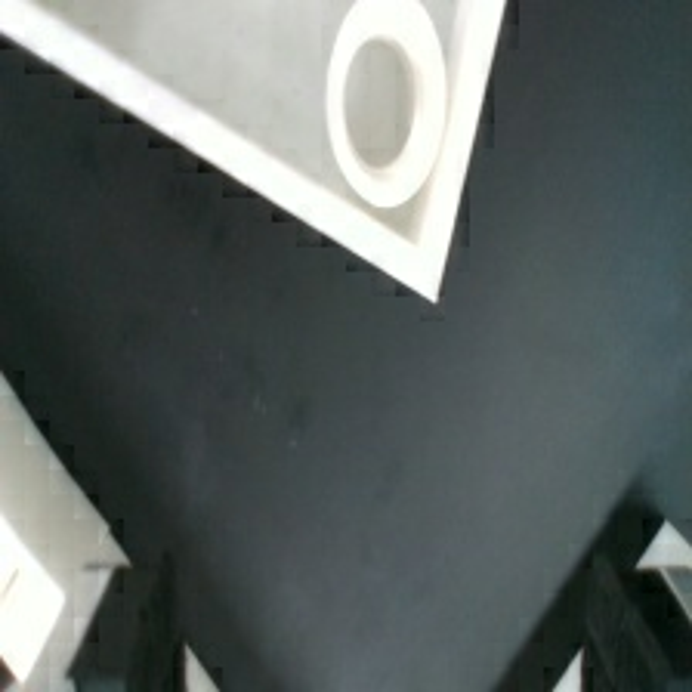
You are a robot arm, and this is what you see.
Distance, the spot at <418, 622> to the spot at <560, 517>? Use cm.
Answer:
5.9 cm
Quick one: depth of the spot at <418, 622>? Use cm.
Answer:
18.7 cm
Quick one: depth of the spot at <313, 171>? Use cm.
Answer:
16.3 cm
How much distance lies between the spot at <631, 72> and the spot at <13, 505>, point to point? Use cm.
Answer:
21.5 cm
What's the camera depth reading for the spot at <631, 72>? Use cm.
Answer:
16.9 cm
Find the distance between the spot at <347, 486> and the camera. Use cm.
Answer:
17.7 cm
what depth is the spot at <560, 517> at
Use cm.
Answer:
18.8 cm
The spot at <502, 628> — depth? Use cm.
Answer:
19.1 cm
